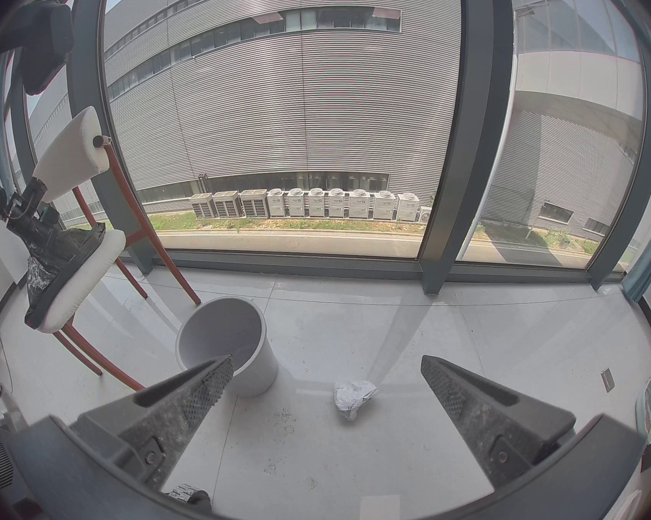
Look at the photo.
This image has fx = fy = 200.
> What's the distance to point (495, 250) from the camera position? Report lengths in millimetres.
Around 796 millimetres.
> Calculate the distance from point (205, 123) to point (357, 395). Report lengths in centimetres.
Around 100.5 centimetres.
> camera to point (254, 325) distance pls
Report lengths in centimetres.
Around 52.1 centimetres.
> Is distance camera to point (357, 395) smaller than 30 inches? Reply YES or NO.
YES.
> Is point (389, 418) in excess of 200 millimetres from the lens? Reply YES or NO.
YES.
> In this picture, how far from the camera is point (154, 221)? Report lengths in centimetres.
Around 87.6 centimetres.
